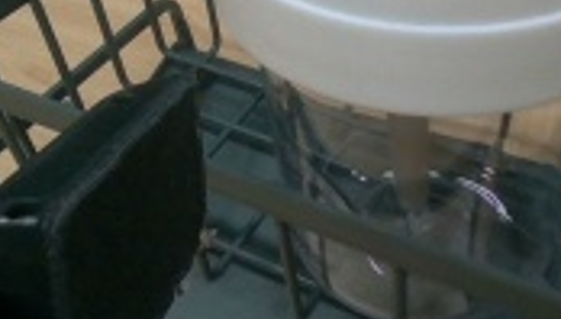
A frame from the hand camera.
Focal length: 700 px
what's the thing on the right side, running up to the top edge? It's a clear container with a white lid.
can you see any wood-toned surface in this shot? Yes, in the background.
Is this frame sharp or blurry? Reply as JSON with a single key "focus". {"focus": "blurry"}
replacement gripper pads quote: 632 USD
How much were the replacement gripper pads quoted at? The replacement gripper pads were quoted at 632 USD.
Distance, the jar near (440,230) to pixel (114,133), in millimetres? 71
